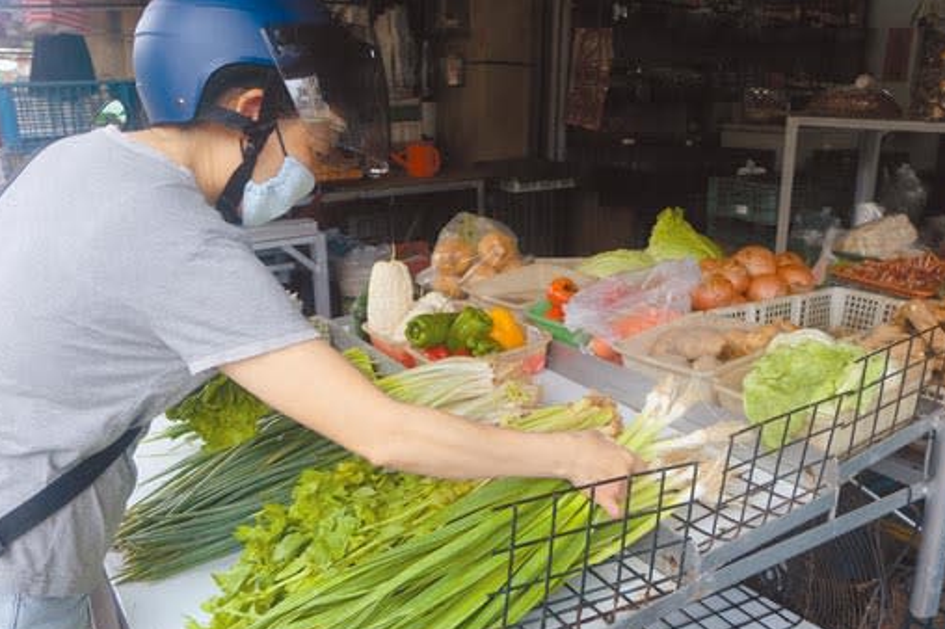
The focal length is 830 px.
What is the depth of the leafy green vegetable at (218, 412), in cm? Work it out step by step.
Edges: (168, 437), (239, 385)
Actual size ≈ 20.6 cm
Apparent size = sqrt((239 - 168)^2 + (437 - 385)^2) = 88 px
Depth = focal length * actual size / apparent size = 830 * 20.6 / 88 = 194.3 cm
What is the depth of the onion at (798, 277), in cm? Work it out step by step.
Edges: (778, 275), (814, 275)
Actual size ≈ 12.9 cm
Apparent size = 814 - 778 = 36 px
Depth = focal length * actual size / apparent size = 830 * 12.9 / 36 = 297.4 cm
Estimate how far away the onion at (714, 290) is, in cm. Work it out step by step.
Edges: (692, 294), (736, 294)
Actual size ≈ 14.9 cm
Apparent size = 736 - 692 = 44 px
Depth = focal length * actual size / apparent size = 830 * 14.9 / 44 = 281.1 cm
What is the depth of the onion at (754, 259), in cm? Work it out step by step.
Edges: (732, 256), (775, 256)
Actual size ≈ 15.5 cm
Apparent size = 775 - 732 = 43 px
Depth = focal length * actual size / apparent size = 830 * 15.5 / 43 = 299.2 cm
